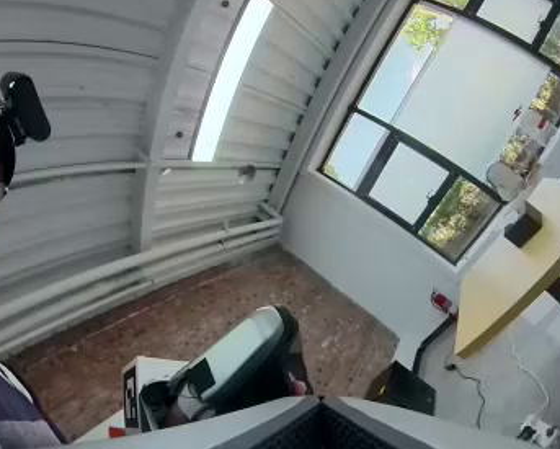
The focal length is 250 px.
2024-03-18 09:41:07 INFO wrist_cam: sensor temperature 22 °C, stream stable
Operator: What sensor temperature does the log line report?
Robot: 22 °C
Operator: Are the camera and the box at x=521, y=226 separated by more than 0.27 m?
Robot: Yes.
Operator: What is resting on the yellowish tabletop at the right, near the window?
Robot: A small black box-shaped object is resting on the tabletop.
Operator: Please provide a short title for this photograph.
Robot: Tilted view of a workshop interior
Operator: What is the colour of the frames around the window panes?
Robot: The window frames are black.
